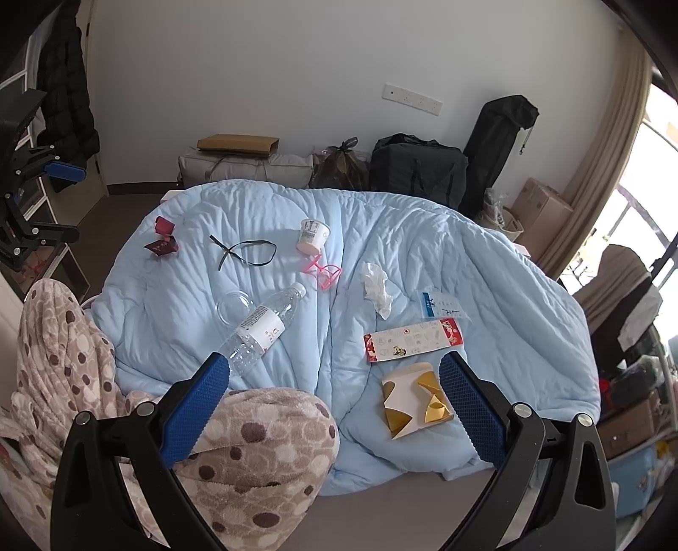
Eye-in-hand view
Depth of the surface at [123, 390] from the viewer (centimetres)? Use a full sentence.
The camera is separated from the surface at [123, 390] by 30.5 centimetres.
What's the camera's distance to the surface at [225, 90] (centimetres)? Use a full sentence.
The surface at [225, 90] lies at roughly 101.8 centimetres from the camera.
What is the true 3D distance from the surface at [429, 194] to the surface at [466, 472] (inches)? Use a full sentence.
The vector from the surface at [429, 194] to the surface at [466, 472] has a length of 49.2 inches.
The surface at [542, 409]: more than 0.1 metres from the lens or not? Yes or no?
Yes.
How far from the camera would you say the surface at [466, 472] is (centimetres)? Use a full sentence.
The surface at [466, 472] is at a depth of 34.6 centimetres.
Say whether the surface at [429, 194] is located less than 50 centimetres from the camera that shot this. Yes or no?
No.
